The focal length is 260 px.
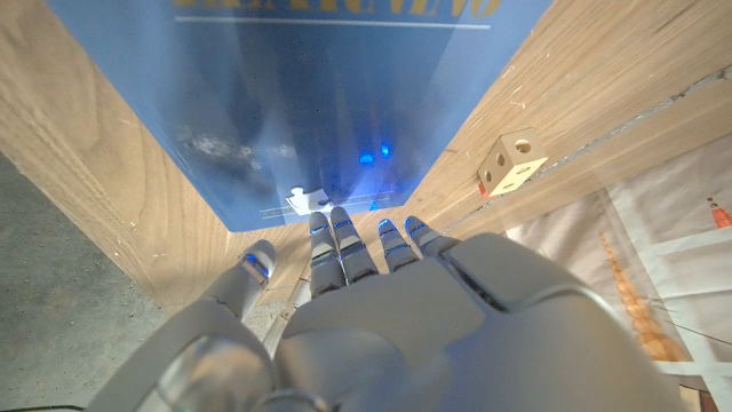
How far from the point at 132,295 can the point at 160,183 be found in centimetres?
74.3

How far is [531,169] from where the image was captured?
22.8 cm

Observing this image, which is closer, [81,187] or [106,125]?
[106,125]

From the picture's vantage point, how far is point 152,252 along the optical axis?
274mm

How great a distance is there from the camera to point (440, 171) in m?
0.257

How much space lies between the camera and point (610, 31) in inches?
5.87

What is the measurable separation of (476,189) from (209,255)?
1.120 ft

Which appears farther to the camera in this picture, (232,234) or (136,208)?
(232,234)

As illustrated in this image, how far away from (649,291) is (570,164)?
28.6 centimetres

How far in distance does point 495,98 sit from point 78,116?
237mm

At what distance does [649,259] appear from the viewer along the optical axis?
1.368 ft

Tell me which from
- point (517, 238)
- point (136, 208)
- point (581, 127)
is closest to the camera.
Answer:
point (136, 208)

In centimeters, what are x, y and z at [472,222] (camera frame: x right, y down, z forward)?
(20.7, 1.8, 47.0)

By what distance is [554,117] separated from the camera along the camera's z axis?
0.217 metres

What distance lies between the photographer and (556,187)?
1.302 ft

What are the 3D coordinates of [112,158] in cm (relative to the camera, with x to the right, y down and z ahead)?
(-14.3, -2.8, 14.7)

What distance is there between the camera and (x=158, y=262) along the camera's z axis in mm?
300

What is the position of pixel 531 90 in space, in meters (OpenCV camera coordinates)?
(0.120, -0.078, 0.179)

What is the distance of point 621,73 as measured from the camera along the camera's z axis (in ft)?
0.610

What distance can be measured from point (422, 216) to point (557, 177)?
192 millimetres

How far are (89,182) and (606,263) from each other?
0.693 meters

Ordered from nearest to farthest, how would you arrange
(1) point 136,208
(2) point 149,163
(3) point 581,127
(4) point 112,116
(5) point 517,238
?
(4) point 112,116
(2) point 149,163
(1) point 136,208
(3) point 581,127
(5) point 517,238
